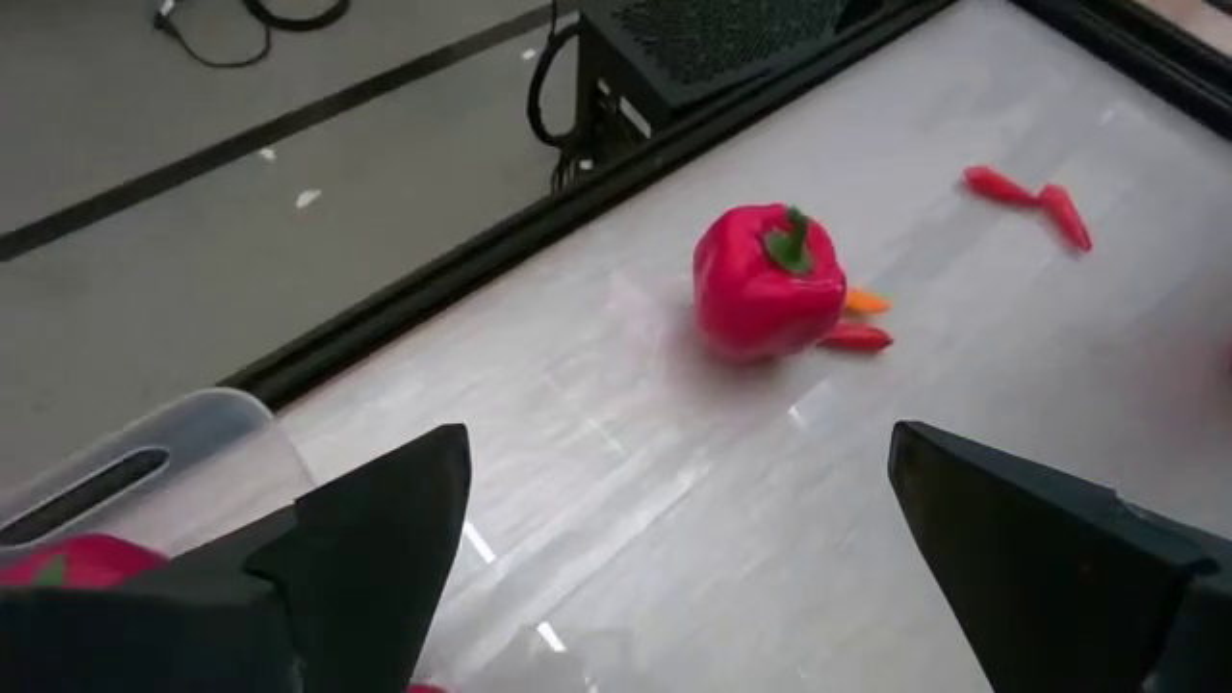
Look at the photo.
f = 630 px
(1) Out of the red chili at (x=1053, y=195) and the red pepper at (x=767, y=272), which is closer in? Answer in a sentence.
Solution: In the depth comparison of the red chili at (x=1053, y=195) and the red pepper at (x=767, y=272), the closer one is the red pepper.
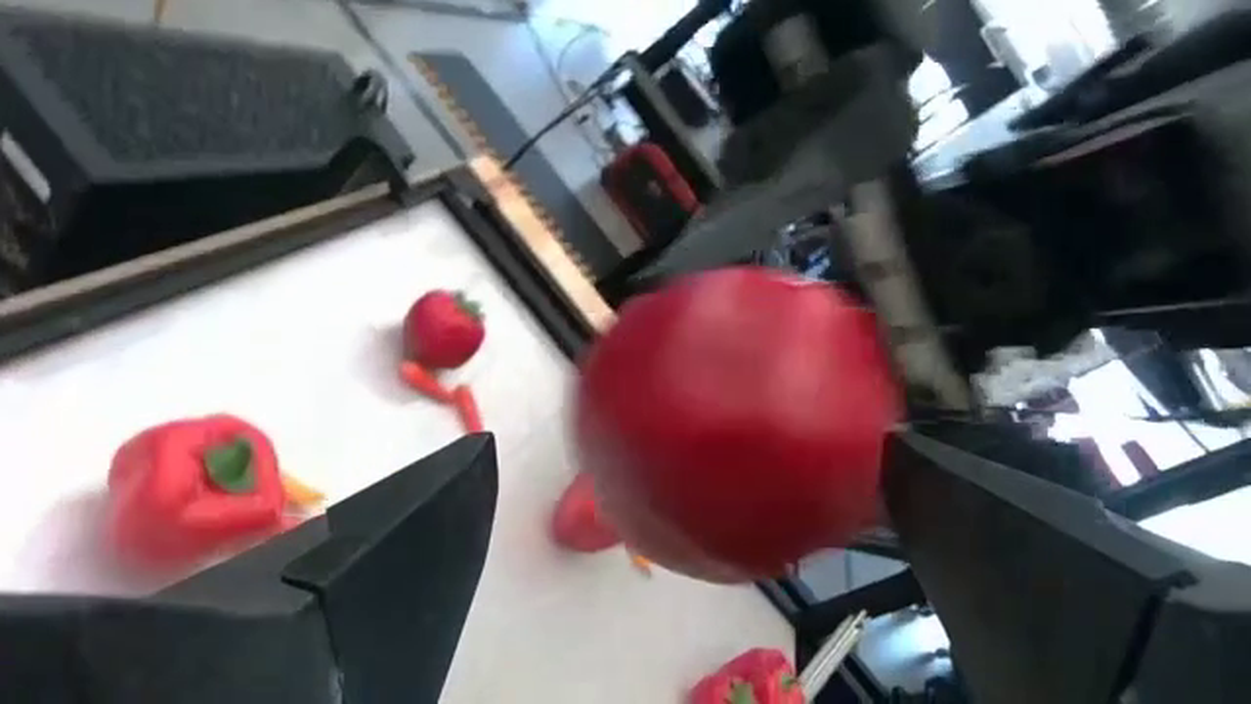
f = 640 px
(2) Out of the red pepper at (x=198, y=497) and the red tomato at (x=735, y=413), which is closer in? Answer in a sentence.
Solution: In the depth comparison of the red pepper at (x=198, y=497) and the red tomato at (x=735, y=413), the closer one is the red tomato.
